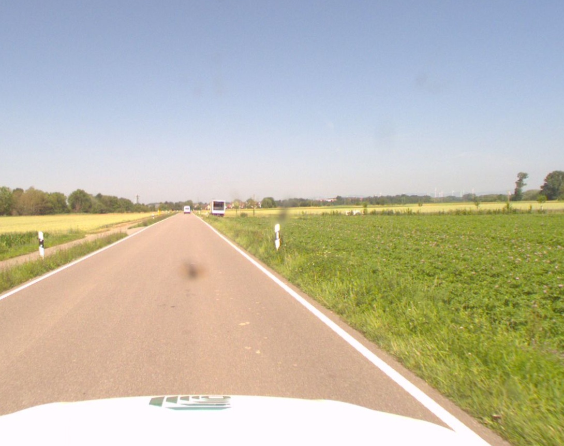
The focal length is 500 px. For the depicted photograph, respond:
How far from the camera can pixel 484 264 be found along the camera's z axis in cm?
1408

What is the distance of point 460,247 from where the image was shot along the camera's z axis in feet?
67.6

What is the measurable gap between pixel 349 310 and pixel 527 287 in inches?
204

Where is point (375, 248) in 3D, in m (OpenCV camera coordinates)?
(3.10, 0.86, 18.93)

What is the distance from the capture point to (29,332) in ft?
19.9

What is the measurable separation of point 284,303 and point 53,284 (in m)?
5.51

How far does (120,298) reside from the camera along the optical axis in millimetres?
8425

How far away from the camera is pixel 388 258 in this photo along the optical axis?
53.1 feet

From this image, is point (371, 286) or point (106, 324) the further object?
point (371, 286)

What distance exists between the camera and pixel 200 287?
9553mm

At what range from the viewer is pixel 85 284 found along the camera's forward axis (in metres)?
10.2

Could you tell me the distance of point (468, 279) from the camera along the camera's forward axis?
11.8 metres

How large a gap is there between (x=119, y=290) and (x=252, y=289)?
2.55 meters

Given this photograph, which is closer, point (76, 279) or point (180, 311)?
point (180, 311)

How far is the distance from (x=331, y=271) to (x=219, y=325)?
3418 millimetres

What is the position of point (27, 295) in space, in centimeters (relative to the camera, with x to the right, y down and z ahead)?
(-497, 140, 902)

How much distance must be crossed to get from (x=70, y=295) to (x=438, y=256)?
11.9 metres

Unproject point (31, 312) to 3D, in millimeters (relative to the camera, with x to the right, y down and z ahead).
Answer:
(-3950, 1403, 7314)

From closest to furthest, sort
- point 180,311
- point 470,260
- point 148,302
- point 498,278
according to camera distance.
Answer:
point 180,311 < point 148,302 < point 498,278 < point 470,260

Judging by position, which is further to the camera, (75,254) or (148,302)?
(75,254)

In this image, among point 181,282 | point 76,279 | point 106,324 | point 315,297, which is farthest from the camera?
point 76,279

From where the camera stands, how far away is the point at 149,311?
23.8ft

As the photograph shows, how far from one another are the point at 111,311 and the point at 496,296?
6.31 m
